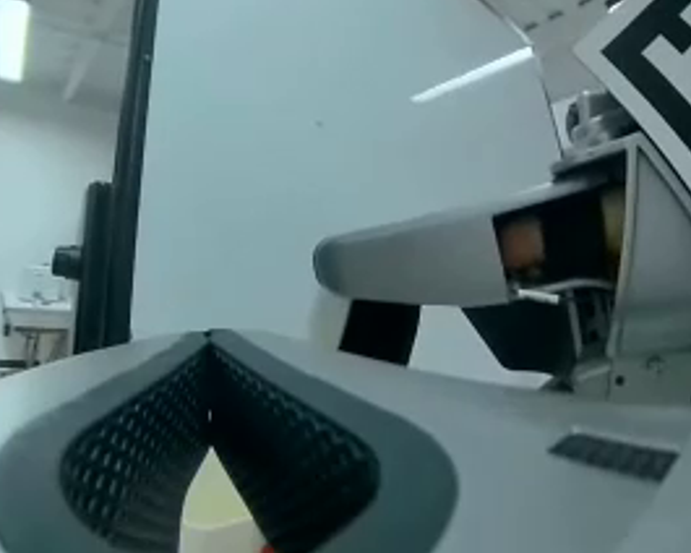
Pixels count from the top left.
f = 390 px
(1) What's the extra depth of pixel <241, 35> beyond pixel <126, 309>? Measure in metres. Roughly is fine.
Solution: About 0.08 meters
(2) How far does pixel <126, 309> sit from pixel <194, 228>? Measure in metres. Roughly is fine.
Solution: About 0.09 meters
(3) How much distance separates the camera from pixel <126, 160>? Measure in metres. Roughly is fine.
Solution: About 0.26 meters
